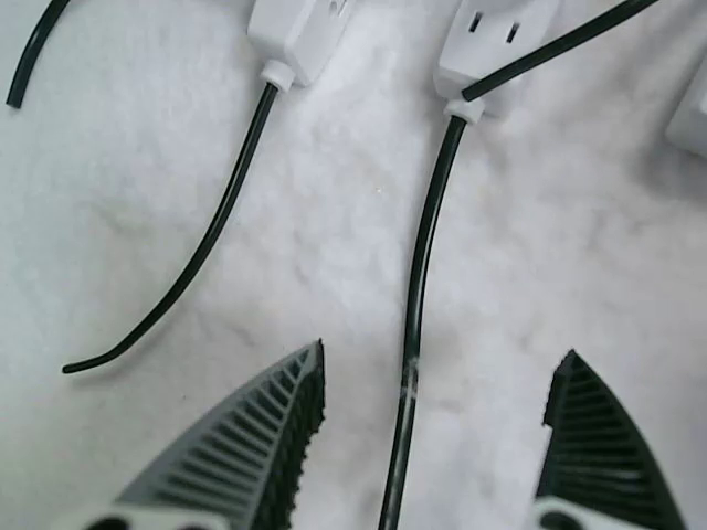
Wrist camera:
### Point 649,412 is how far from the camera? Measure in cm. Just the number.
13.9

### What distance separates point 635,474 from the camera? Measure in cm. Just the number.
7.6

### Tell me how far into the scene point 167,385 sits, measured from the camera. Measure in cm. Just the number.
16.6

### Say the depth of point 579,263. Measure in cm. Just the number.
14.5

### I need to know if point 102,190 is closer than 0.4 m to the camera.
yes

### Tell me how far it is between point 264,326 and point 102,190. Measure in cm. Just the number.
7.7

